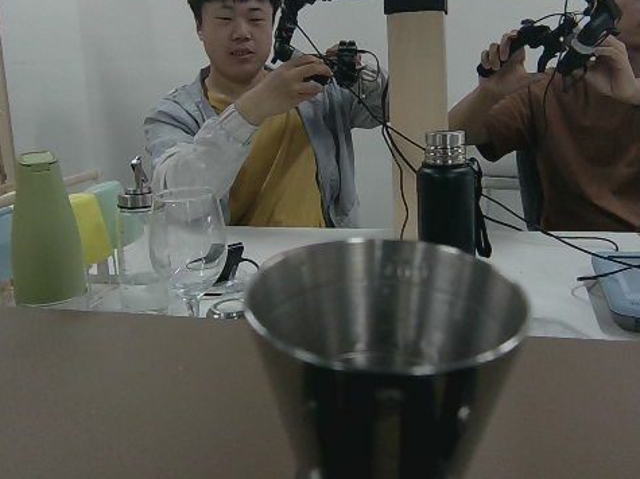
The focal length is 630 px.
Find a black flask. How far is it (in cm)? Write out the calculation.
Position in the image: (446, 176)
Edges: (417, 192), (476, 192)
Apparent size = 476 - 417 = 59 px
Actual size ≈ 7.0 cm
Depth = focal length × actual size / apparent size = 630 × 7.0 / 59 = 74.7 cm
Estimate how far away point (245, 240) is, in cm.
115.1
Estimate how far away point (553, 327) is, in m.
0.715
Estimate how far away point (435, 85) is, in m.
1.058
